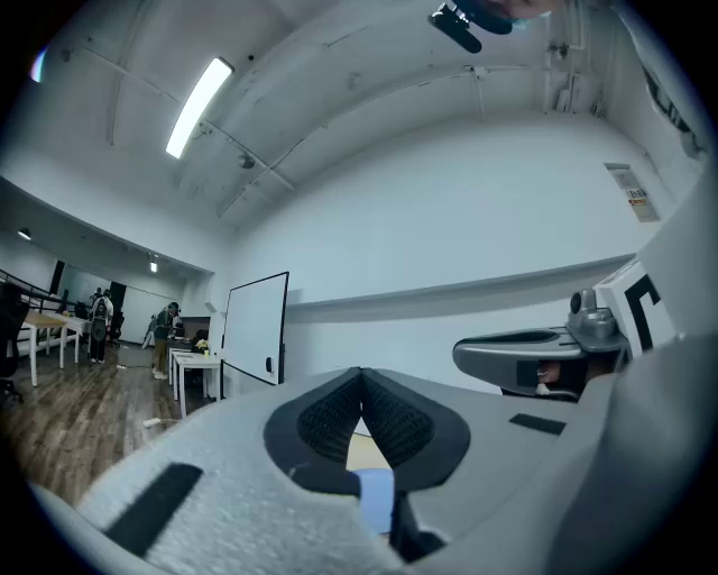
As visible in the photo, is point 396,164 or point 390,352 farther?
point 396,164

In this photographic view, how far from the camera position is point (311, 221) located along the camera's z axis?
5.407 ft

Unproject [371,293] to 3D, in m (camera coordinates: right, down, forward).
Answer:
(0.094, 0.060, 1.098)

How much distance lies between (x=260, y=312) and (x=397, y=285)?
1.21 metres

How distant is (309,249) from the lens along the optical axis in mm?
1530

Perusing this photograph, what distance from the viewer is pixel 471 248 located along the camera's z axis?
2.850ft

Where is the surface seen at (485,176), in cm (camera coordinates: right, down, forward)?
(90.9, -76.9, 91.5)

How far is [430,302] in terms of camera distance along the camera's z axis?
104.7cm

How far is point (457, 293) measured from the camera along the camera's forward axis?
978mm

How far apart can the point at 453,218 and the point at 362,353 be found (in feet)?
3.65

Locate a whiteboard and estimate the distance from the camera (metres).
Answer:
(257, 330), 1.355 metres

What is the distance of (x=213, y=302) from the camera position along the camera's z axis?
2298 millimetres

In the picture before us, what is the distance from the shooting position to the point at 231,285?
7.462 feet

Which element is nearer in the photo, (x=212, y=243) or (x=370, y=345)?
(x=370, y=345)

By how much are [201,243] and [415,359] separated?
347.0cm

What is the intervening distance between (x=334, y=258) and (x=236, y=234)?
276.5 cm

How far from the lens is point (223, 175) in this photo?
1891 mm

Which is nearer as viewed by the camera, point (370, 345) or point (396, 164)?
point (370, 345)
